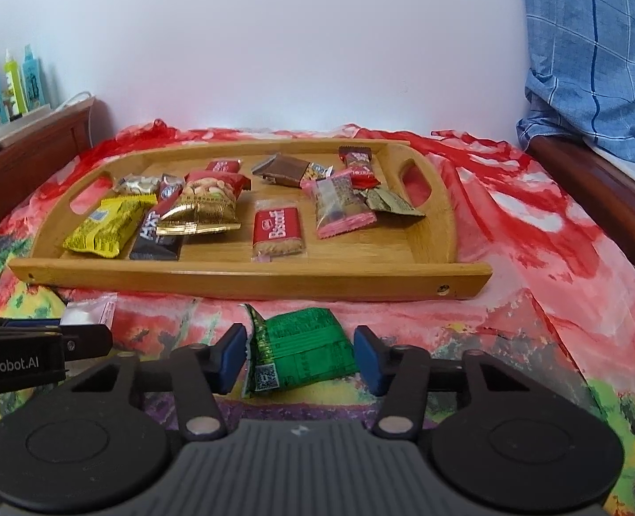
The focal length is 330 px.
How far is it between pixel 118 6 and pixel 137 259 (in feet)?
2.242

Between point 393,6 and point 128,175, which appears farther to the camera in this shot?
point 393,6

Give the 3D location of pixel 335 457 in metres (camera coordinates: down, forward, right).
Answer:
(0.034, 0.049, 0.004)

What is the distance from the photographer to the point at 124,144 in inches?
24.06

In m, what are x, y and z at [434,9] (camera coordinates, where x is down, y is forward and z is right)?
(-0.459, 0.458, 0.225)

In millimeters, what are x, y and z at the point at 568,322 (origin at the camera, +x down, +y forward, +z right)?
(45, 175, 172)

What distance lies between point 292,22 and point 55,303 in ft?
1.942

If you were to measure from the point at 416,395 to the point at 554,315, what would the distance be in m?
0.175

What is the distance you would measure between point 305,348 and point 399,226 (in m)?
0.142

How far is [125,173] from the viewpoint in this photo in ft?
1.151

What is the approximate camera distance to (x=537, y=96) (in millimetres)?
459

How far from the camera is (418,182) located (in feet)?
0.970

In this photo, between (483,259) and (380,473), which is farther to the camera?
(483,259)

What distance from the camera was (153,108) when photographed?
0.622 meters

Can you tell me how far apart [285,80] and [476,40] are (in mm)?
391

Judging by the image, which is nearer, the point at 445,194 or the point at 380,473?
the point at 380,473

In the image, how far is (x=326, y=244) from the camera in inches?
9.44

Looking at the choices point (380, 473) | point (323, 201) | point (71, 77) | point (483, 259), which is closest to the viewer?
point (380, 473)

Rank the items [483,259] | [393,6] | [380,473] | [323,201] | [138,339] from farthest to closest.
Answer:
[393,6]
[323,201]
[483,259]
[138,339]
[380,473]

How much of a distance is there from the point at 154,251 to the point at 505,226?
302 mm

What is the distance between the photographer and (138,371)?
0.243ft

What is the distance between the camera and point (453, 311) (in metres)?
0.195

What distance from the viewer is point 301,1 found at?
1.566 feet
